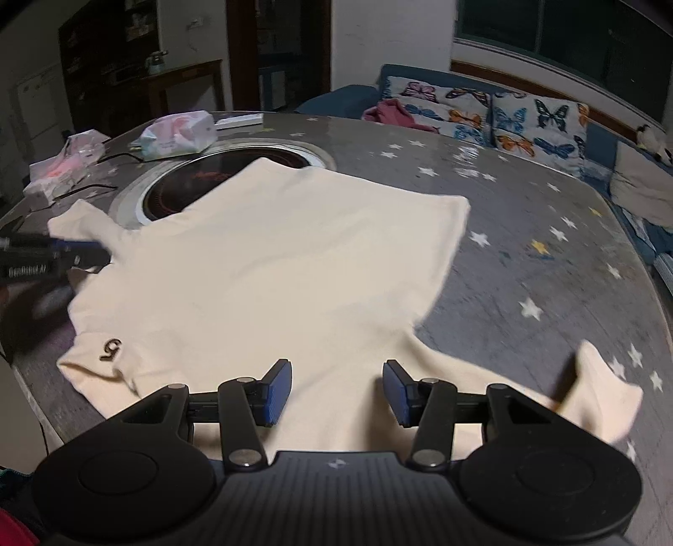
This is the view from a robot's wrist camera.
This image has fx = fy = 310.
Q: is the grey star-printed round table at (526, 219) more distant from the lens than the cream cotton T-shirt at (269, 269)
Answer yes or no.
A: yes
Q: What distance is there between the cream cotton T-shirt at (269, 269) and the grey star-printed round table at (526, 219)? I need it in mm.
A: about 305 mm
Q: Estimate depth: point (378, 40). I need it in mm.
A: about 1496 mm
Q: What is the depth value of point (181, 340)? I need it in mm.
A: about 191 mm
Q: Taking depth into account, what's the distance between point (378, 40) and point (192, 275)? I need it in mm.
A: about 2052 mm
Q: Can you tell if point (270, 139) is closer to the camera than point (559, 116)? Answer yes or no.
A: yes
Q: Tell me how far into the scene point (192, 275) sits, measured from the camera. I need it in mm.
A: about 234 mm
